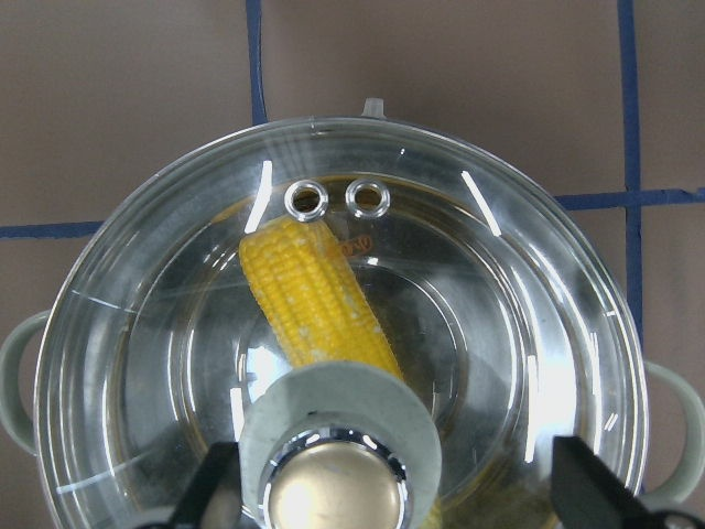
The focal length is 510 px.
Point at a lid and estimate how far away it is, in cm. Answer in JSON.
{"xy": [300, 243], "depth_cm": 24.4}
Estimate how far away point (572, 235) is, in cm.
20.3
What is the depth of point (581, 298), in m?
0.208
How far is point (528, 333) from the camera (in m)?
0.259
